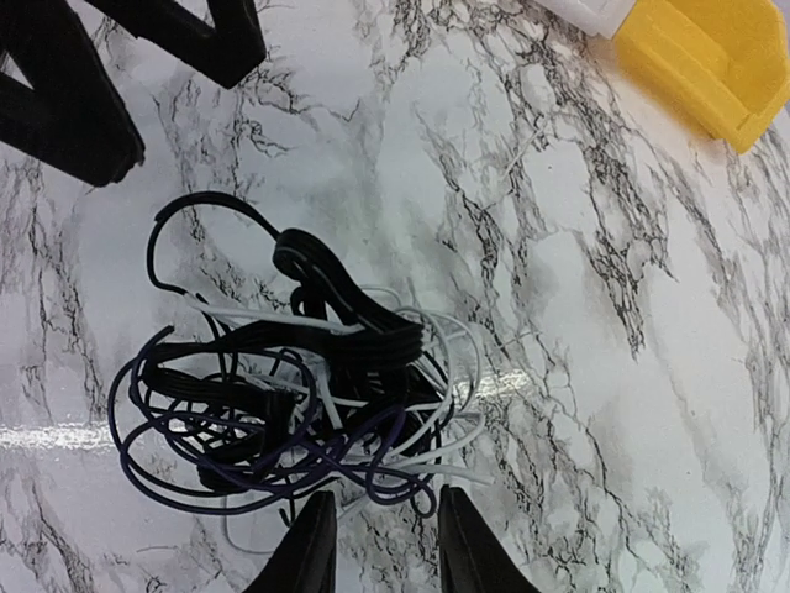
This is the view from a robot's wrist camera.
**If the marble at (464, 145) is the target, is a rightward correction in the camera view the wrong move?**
no

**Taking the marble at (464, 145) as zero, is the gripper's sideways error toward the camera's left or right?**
left

